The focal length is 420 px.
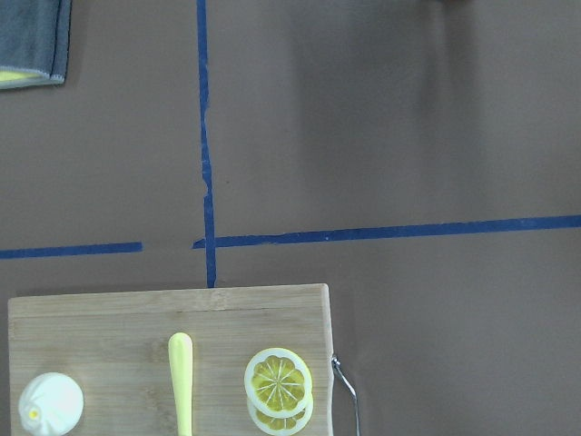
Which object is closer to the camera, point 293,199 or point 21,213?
point 293,199

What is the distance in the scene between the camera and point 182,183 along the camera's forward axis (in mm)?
414

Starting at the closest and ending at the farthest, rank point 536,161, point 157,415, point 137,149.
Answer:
1. point 536,161
2. point 157,415
3. point 137,149

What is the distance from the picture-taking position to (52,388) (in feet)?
1.27

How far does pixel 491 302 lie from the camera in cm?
35.1

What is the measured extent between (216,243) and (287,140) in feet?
0.39

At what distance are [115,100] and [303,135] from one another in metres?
0.20

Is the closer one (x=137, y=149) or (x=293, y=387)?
(x=293, y=387)

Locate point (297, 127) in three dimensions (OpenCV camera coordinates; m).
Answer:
(0.005, -0.083, 0.392)

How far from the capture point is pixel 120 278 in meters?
0.42

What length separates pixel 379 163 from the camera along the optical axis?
37.5 centimetres

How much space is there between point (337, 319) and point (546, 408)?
182 mm

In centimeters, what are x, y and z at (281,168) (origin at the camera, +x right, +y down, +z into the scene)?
(-0.9, -4.5, 39.4)

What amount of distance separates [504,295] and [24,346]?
0.46 metres

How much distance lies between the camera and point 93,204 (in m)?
0.43

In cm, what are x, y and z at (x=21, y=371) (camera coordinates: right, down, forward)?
(-27.4, 15.7, 42.3)

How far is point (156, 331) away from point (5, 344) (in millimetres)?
190

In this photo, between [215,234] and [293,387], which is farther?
[215,234]

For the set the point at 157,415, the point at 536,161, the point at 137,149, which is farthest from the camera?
the point at 137,149

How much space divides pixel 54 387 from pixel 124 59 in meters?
0.33

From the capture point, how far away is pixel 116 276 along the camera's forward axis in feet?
1.39

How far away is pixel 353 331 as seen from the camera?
37.3 cm

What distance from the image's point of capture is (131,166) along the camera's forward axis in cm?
42.7
